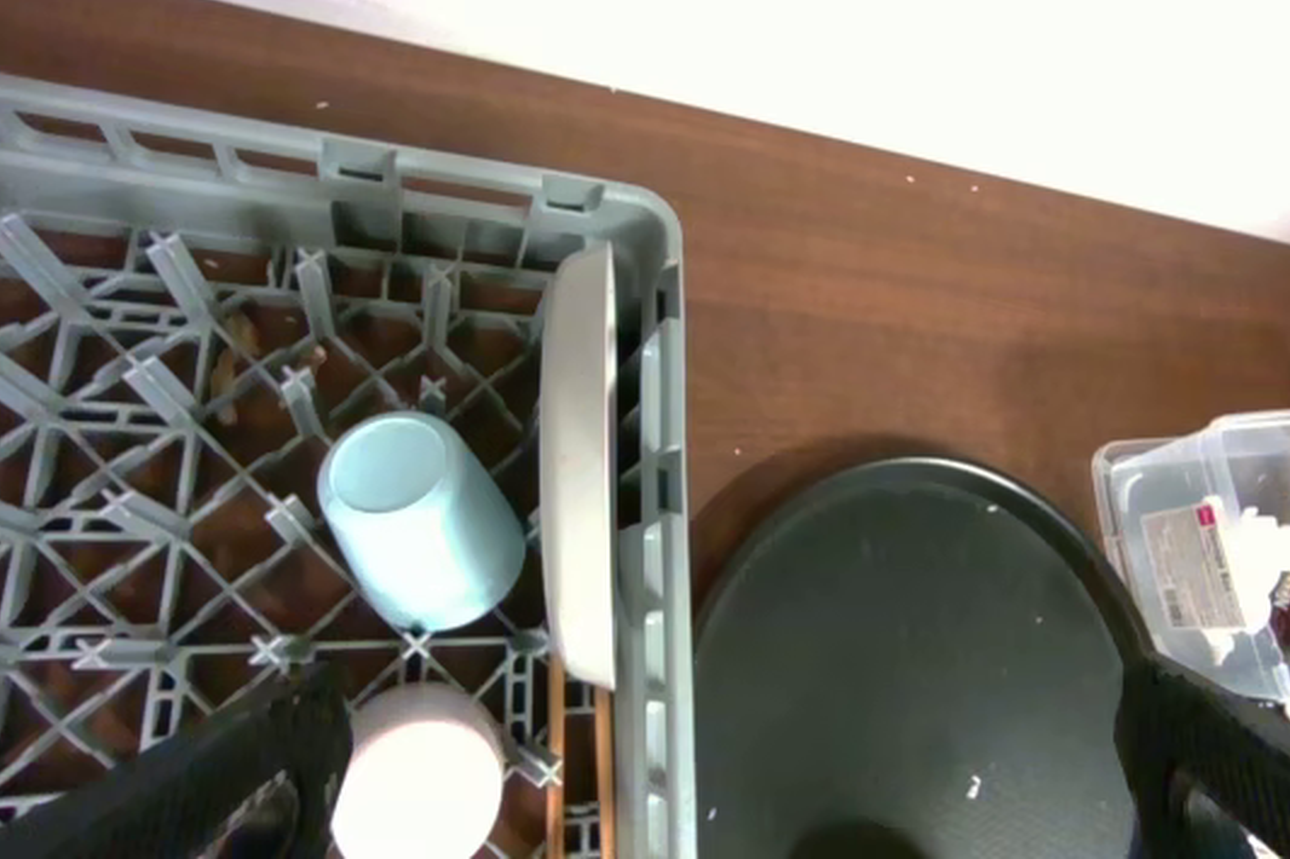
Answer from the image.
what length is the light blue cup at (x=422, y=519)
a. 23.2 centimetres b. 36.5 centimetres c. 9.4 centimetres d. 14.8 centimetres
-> c
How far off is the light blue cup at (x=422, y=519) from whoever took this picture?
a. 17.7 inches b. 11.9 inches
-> b
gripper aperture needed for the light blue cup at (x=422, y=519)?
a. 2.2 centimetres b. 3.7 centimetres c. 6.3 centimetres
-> c
